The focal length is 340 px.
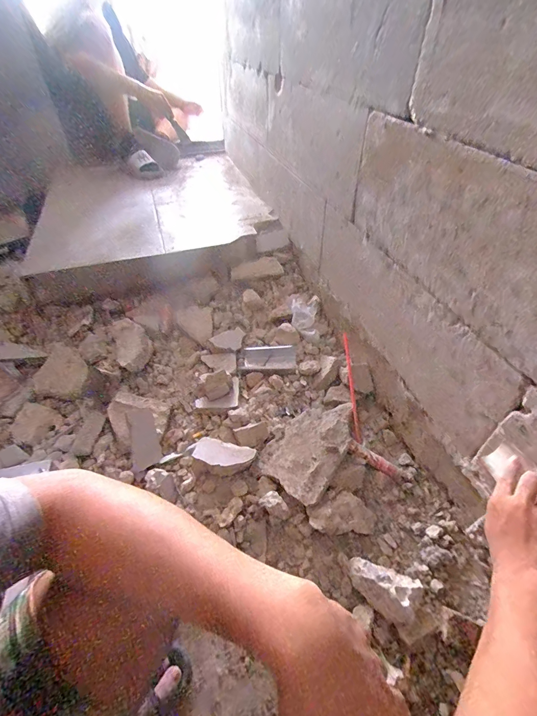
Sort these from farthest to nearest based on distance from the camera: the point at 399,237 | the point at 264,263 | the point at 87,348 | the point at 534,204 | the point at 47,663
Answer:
the point at 264,263
the point at 87,348
the point at 399,237
the point at 534,204
the point at 47,663

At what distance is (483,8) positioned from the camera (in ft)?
1.212

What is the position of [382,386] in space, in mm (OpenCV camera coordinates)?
(247, 63, 741)

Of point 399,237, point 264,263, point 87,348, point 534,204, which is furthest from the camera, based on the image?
point 264,263

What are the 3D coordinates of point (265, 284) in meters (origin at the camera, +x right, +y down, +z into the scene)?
(-0.008, -0.220, 1.017)

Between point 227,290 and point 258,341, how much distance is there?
200 millimetres

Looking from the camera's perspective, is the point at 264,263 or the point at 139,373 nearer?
the point at 139,373

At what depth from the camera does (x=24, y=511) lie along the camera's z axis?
247mm

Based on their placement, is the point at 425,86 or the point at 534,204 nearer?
the point at 534,204

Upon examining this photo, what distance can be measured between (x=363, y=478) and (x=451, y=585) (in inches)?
8.29

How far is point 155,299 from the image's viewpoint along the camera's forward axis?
103.7 centimetres

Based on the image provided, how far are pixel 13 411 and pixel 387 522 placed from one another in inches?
33.06

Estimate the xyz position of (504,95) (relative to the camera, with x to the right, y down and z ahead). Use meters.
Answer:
(0.257, -0.286, 0.372)

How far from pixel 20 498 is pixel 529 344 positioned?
0.529 meters

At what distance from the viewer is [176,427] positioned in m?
0.785

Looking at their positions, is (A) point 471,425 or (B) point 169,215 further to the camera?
(B) point 169,215

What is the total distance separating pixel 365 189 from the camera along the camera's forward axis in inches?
25.86

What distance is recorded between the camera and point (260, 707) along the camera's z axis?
48.8cm

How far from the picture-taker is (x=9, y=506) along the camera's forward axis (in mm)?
244

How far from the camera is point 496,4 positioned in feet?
1.169

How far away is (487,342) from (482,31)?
35.3cm

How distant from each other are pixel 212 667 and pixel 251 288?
2.766 ft

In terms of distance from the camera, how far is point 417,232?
0.549 metres
